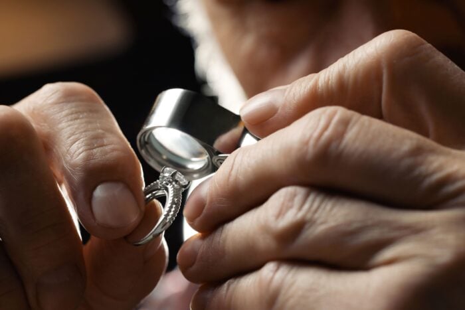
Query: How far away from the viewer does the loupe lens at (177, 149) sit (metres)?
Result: 0.279
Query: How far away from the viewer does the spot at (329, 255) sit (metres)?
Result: 0.224
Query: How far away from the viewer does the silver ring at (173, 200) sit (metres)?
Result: 0.253
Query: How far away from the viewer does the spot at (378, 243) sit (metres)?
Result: 0.220
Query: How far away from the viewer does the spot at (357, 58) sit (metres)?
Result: 0.246
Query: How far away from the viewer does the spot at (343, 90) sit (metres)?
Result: 0.246
